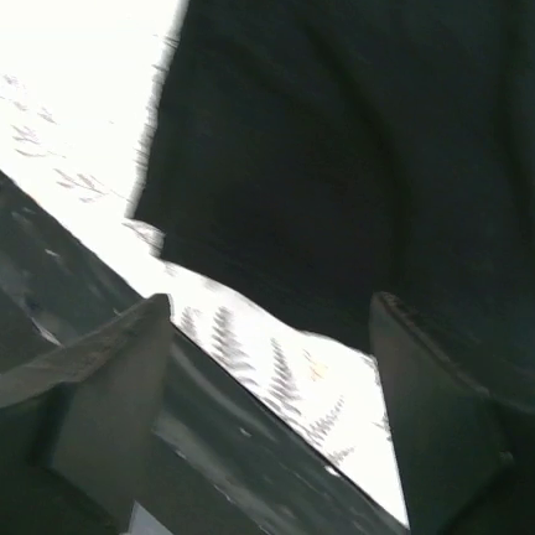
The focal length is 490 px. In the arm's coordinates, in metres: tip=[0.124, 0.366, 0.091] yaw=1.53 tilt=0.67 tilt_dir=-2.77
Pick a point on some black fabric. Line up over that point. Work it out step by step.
Black fabric: at (411, 119)
Going straight down, the gripper lands at: (317, 251)
Error right in the image ≈ 0.035 m
Error up in the image ≈ 0.054 m
Image right, in the arm's axes = (cos(yaw), sin(yaw)) = (cos(1.53), sin(1.53)) = (0.041, 0.999)
Image up, in the arm's axes = (-sin(yaw), cos(yaw)) = (-0.999, 0.041)
Move = error right × image right + error up × image up = 0.035 × (0.041, 0.999) + 0.054 × (-0.999, 0.041) = (-0.053, 0.037) m
New position = tip + move = (0.124, 0.366) + (-0.053, 0.037) = (0.071, 0.403) m
Length of the move = √((-0.053)² + 0.037²) = 0.065 m
Lined up before moving (within 0.02 m)? 0.065 ≥ 0.02, so no
